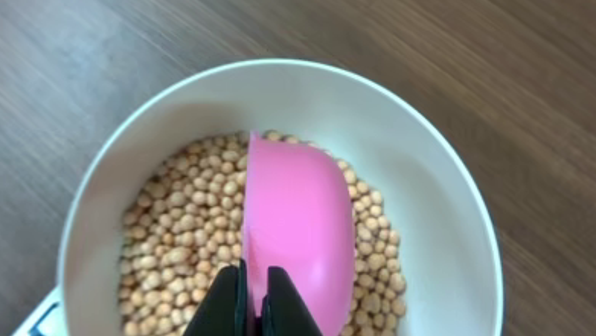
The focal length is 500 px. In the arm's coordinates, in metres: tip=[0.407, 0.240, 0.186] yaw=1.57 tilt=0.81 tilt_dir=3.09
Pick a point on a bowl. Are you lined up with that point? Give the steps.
Bowl: pixel (308, 100)
Going straight down, the gripper lands at: (235, 303)
Error right in the image ≈ 0.031 m
Error up in the image ≈ 0.088 m
Image right, in the arm's axes = (cos(yaw), sin(yaw)) = (cos(1.57), sin(1.57)) = (0.001, 1.000)
Image up, in the arm's axes = (-sin(yaw), cos(yaw)) = (-1.000, 0.001)
Move = error right × image right + error up × image up = 0.031 × (0.001, 1.000) + 0.088 × (-1.000, 0.001) = (-0.088, 0.031) m
New position = tip + move = (0.407, 0.240) + (-0.088, 0.031) = (0.319, 0.271) m
Distance to move = √((-0.088)² + 0.031²) = 0.093 m
Lined up (within 0.02 m)? 0.093 ≥ 0.02, so no
